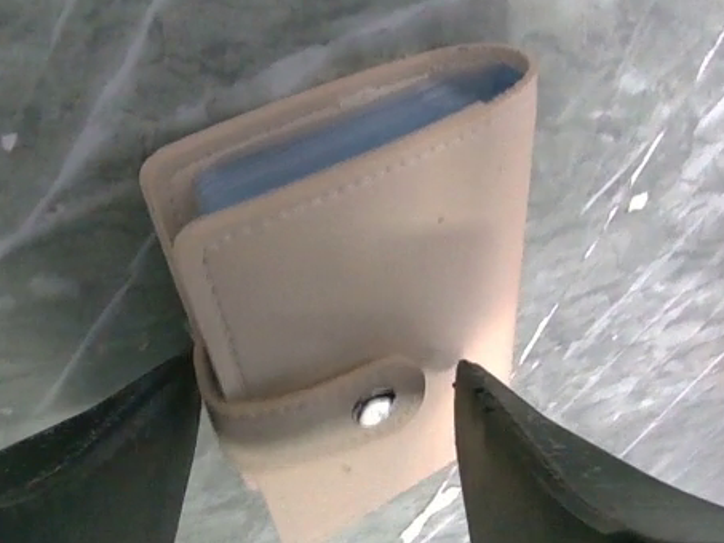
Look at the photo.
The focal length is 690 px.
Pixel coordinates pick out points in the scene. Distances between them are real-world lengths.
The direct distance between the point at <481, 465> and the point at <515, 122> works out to 0.060 meters.
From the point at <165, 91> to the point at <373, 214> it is 0.040 meters.
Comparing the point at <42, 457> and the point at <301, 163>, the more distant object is the point at <301, 163>.
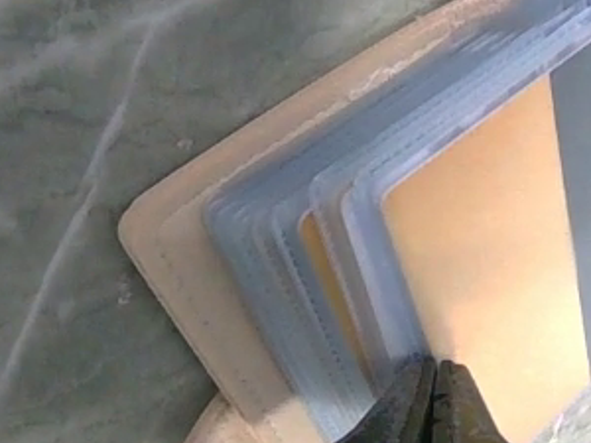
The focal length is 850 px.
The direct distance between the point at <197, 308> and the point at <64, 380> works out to 0.021 meters.
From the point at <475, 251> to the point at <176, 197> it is 0.049 meters.
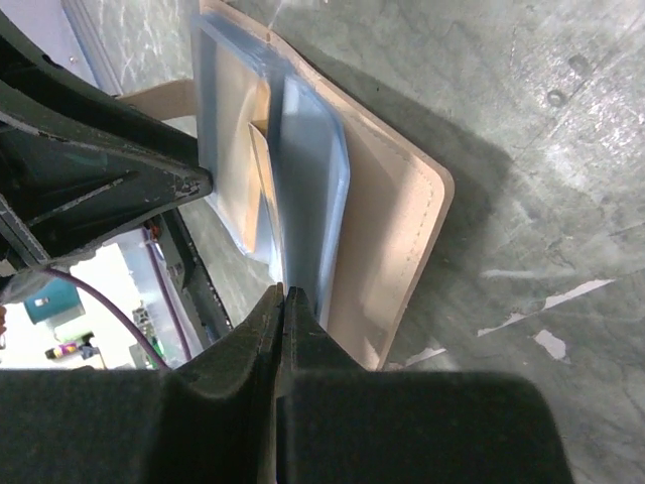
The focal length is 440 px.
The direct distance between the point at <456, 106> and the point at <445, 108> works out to 0.003 meters.
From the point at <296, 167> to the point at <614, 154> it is 0.088 meters.
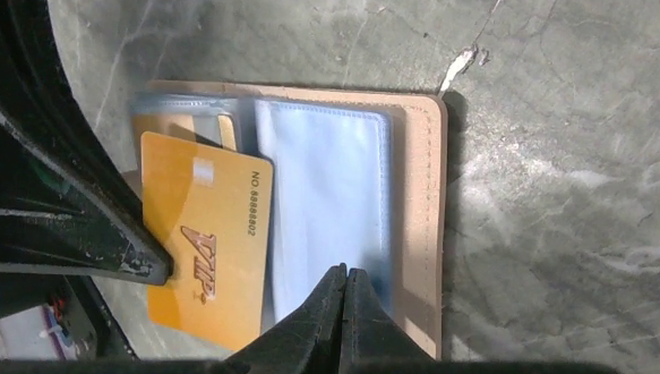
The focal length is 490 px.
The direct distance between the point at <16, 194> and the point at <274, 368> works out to 0.162 meters.
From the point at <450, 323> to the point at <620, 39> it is 0.087 meters.
